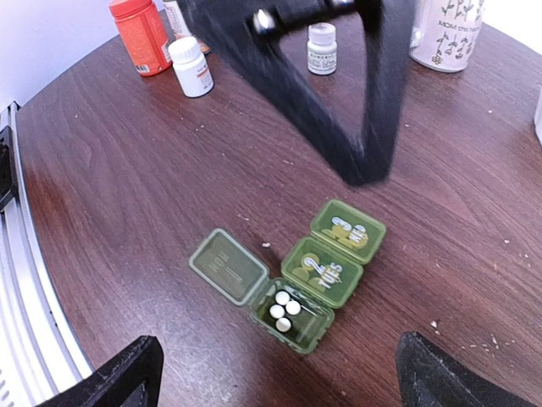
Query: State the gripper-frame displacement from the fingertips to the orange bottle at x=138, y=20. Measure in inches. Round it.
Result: Left: 6 in, up: 7 in, forward: 10 in.
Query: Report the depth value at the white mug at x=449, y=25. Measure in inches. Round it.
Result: Approximately 8 in.
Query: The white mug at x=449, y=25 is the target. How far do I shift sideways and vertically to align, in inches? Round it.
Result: Right: 7 in, up: 6 in.
